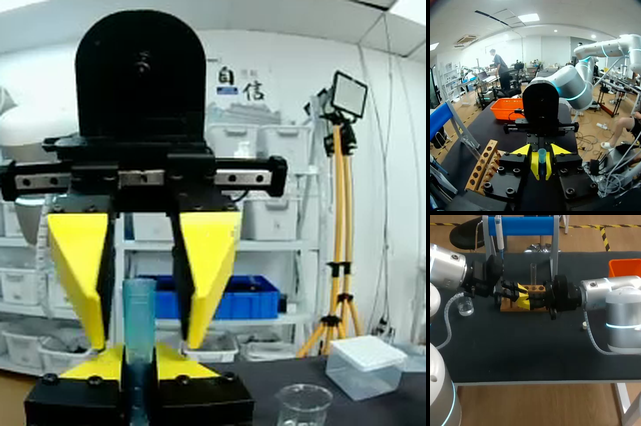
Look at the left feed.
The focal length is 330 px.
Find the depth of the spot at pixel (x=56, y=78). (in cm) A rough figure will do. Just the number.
227

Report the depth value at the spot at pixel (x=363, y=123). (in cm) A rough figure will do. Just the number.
246

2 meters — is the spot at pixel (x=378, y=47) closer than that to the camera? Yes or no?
no

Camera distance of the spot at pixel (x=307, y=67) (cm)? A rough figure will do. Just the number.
244

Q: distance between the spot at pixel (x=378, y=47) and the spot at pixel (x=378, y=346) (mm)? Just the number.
2932

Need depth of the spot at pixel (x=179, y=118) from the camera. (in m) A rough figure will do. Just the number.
0.17

